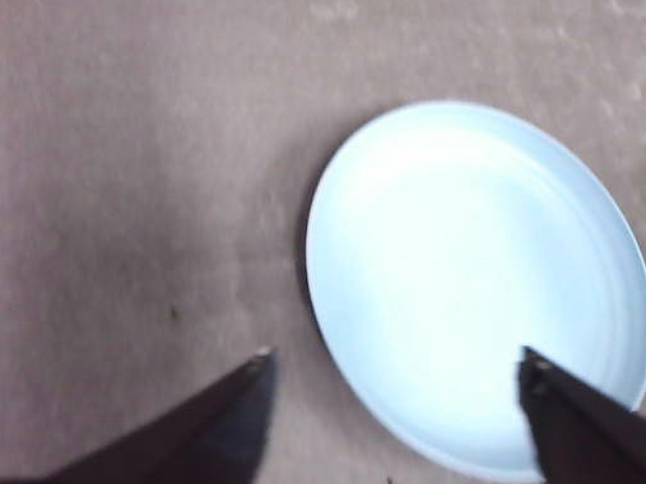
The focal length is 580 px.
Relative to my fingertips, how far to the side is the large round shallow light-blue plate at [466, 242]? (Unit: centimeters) 3.9 right
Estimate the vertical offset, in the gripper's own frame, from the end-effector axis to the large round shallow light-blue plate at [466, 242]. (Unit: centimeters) 4.1 down
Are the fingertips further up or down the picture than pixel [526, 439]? up
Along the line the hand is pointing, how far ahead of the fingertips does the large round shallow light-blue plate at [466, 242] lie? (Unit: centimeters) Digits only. 20.9
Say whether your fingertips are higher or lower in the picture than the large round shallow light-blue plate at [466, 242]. lower
